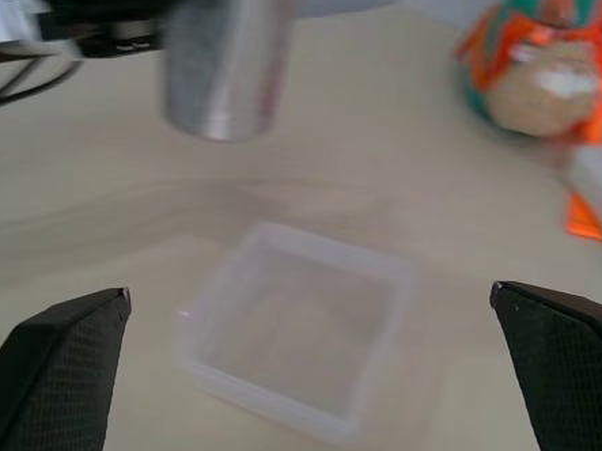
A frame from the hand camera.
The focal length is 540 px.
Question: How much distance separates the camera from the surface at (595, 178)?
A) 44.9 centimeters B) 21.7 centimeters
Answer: A)

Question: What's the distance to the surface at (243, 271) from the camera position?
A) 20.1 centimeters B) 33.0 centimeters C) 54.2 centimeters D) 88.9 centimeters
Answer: B)

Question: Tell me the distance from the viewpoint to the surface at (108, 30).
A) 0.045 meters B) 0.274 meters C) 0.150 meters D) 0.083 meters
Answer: B)

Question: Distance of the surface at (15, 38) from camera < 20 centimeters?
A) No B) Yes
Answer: A)

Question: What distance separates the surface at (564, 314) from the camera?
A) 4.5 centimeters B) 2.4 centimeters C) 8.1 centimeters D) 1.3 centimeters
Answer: C)

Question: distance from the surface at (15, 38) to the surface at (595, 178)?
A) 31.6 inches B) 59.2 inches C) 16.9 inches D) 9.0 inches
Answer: C)

